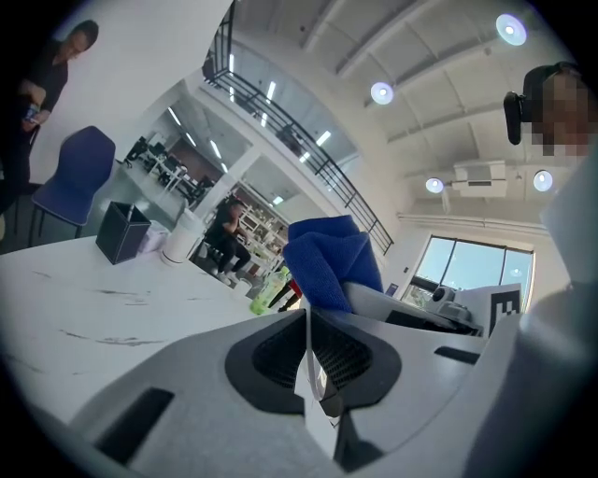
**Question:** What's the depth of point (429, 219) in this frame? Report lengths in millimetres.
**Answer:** 3927 mm.

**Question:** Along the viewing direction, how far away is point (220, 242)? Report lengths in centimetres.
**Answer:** Around 191.1 cm.

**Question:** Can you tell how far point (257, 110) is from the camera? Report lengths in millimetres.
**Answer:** Depth: 2958 mm.

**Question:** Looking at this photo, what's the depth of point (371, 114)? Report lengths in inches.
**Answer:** It's about 144.7 in away.

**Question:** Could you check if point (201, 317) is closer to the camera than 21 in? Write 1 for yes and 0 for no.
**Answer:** 1

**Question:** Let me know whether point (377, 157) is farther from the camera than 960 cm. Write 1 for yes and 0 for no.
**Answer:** 0

